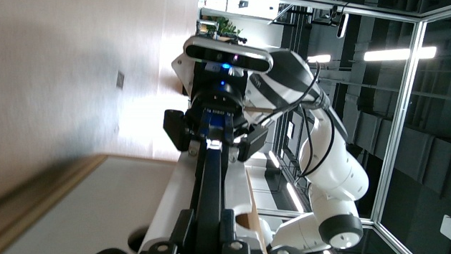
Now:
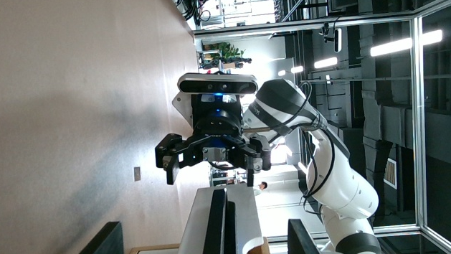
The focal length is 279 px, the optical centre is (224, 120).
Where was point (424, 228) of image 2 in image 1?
[377, 224]
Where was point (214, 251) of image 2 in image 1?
moved
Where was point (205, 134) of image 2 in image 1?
moved
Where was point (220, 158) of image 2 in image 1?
moved
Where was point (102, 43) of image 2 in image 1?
out of view
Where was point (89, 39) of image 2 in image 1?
out of view
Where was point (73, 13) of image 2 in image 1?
out of view
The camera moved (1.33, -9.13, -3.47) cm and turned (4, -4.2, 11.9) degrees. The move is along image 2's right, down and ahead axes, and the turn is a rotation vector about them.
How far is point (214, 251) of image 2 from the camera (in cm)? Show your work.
In image 1: it moved, so can't triangulate
Depth ≈ 21.8 cm
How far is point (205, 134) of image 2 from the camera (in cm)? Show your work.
In image 1: it moved, so can't triangulate
Depth ≈ 38.7 cm
